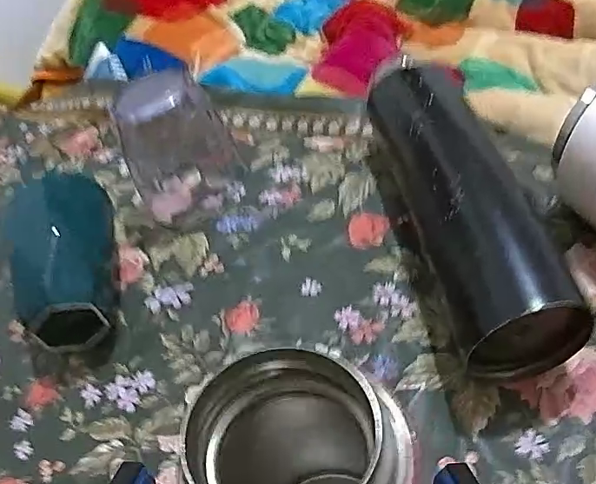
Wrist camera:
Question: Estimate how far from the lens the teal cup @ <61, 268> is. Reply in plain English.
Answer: Roughly 25.8 centimetres from the viewpoint.

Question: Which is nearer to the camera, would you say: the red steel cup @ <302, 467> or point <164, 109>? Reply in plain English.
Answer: I'd say the red steel cup @ <302, 467>.

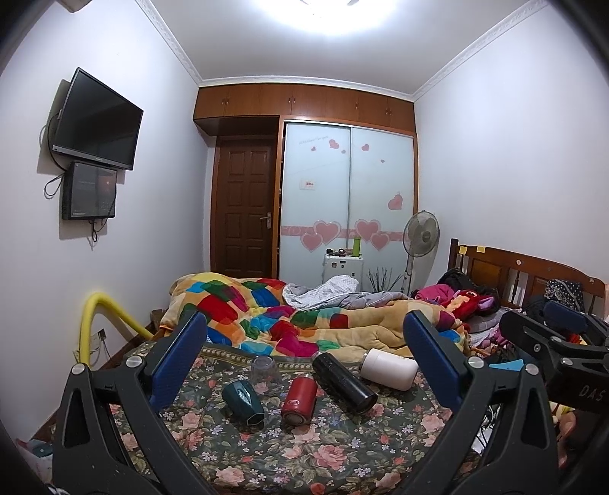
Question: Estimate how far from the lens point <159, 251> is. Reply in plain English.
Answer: Roughly 175.7 centimetres from the viewpoint.

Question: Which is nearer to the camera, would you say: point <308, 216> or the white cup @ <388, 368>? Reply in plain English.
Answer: I'd say the white cup @ <388, 368>.

